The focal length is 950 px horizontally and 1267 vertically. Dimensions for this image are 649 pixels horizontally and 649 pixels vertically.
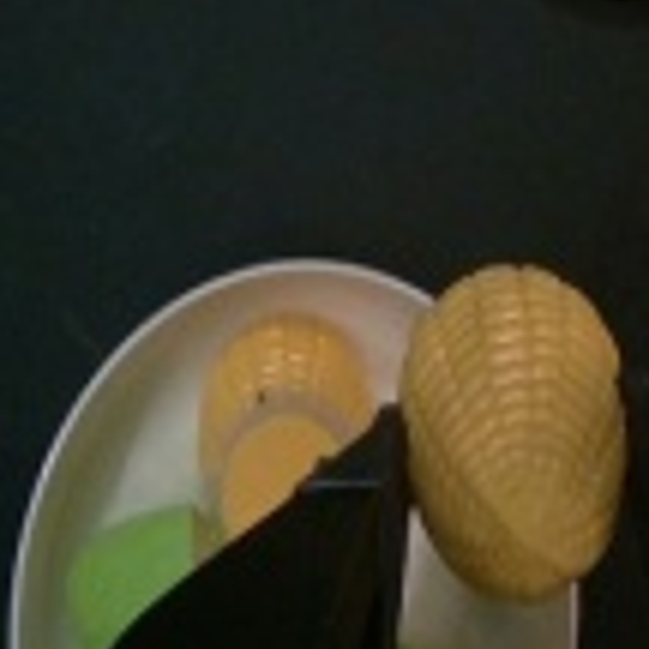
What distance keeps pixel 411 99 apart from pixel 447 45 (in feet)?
0.04

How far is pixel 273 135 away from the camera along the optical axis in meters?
0.23

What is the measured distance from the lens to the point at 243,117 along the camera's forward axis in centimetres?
22.6

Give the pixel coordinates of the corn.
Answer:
(507,423)

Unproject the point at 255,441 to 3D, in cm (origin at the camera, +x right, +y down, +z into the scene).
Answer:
(-1.4, 1.9, 20.8)

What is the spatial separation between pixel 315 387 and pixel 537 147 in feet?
0.23

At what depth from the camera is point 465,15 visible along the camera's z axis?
224 mm

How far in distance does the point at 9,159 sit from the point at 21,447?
5.0cm

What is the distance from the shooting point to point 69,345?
0.23 m

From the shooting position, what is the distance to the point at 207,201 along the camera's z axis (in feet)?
0.75

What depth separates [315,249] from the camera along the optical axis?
22.9 centimetres

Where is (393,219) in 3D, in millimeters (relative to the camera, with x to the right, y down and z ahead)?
(17, -19, 228)

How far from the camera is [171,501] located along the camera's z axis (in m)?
0.23

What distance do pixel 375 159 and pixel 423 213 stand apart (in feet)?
0.05

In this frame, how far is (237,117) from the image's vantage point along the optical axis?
0.742 ft

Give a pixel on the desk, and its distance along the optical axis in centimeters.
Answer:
[69,3], 22.4 centimeters

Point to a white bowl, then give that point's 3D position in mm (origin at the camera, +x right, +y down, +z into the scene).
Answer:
[117, 459], at (-46, 23, 224)
